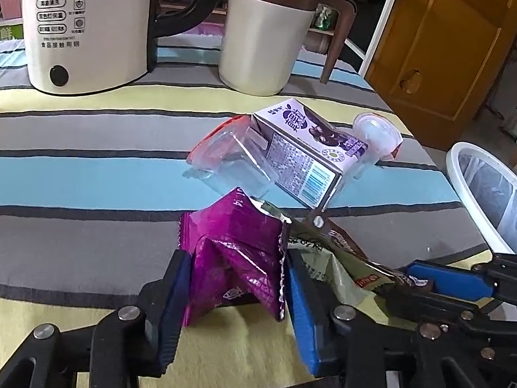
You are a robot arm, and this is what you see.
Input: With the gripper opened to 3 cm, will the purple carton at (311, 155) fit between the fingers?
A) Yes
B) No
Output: B
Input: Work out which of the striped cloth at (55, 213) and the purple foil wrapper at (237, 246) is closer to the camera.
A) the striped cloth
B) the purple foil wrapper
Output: B
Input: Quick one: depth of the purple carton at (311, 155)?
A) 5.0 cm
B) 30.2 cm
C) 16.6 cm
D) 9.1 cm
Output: C
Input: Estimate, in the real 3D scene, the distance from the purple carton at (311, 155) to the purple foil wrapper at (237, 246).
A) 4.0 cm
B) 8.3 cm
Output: B
